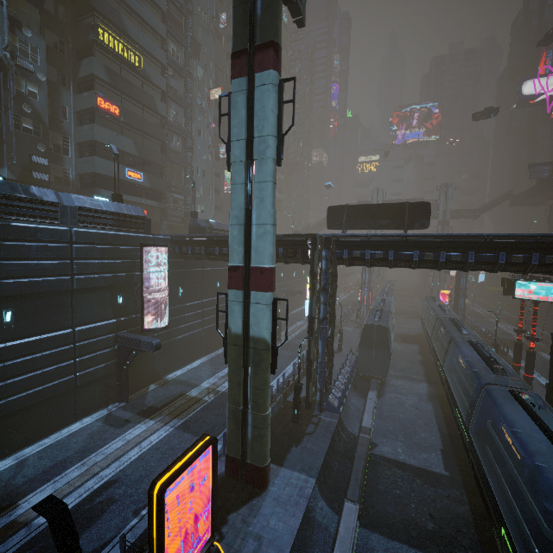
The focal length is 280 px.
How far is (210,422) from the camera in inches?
689

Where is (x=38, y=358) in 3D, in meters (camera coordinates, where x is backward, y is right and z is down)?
(-15.03, -12.94, 4.44)

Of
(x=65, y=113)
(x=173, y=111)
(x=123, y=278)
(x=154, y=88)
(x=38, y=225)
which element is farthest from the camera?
(x=173, y=111)

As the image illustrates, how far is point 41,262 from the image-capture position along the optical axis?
14930 millimetres

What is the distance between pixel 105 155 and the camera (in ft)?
91.5

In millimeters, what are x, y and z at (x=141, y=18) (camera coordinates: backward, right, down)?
(-30469, -14901, -28422)

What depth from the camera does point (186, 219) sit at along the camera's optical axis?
1575 inches

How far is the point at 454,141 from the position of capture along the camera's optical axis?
7600cm

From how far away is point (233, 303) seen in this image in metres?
12.5

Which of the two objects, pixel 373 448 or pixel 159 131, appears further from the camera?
pixel 159 131

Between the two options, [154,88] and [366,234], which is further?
[154,88]

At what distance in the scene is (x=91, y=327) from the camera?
1755cm

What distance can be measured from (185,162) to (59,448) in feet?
115

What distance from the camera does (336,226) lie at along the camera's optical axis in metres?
23.3

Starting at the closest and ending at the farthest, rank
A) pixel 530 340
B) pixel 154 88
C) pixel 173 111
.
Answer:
pixel 530 340 → pixel 154 88 → pixel 173 111

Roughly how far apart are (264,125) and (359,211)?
13274 millimetres

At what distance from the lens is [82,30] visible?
26109 millimetres

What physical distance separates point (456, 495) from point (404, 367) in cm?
1678

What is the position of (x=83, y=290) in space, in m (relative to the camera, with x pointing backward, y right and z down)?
(-17.19, -12.00, 0.89)

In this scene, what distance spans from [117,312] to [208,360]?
35.9 feet

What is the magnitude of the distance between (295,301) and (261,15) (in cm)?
4589

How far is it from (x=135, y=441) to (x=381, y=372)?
63.8 feet

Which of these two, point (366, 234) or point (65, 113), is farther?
point (65, 113)
